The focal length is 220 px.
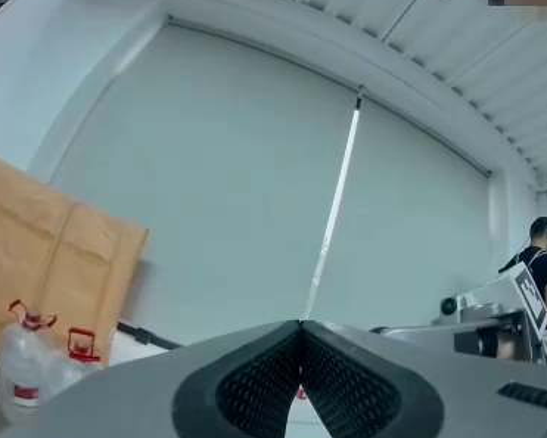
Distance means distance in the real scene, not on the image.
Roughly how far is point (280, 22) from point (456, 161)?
2105 mm

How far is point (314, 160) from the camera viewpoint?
1.494 metres

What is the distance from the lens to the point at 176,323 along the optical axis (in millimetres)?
1166

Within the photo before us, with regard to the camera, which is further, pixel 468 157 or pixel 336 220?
pixel 468 157

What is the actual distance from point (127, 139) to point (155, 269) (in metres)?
0.845

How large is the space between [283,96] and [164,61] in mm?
984

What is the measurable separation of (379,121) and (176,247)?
182.2cm

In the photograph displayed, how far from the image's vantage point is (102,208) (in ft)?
3.898

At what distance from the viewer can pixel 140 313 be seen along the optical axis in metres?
1.140

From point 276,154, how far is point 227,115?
0.433 meters

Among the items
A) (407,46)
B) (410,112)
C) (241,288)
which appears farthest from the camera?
(410,112)

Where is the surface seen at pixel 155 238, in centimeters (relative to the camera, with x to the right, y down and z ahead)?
(-68.1, 11.2, 122.6)

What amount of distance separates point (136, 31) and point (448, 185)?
9.795 ft

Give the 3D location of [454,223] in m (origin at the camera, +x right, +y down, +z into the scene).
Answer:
(1.636, 0.050, 1.640)

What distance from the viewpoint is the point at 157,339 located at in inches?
46.09

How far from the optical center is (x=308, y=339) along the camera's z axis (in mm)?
99

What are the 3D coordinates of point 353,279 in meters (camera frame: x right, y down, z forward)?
(0.521, 0.405, 1.386)

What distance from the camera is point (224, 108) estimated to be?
4.741ft

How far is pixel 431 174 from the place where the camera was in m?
1.683

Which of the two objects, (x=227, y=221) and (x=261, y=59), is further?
(x=261, y=59)

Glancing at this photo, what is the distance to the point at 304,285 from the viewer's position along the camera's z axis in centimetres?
132.8

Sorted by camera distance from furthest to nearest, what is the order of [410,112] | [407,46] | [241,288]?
[410,112] → [407,46] → [241,288]

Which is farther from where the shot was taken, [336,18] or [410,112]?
[410,112]
